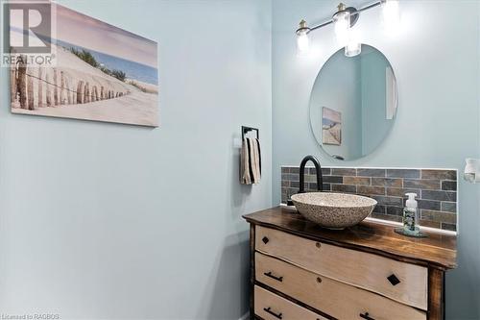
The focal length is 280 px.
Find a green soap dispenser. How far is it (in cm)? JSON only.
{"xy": [411, 218], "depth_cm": 128.3}
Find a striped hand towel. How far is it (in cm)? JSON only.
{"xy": [251, 161], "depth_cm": 172.1}
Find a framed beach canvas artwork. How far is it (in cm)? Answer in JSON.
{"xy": [88, 74], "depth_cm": 113.6}
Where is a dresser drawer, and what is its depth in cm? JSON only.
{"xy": [349, 266], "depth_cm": 119.7}
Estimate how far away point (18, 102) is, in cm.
99.5
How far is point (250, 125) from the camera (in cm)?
186.6
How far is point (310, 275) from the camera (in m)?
1.326
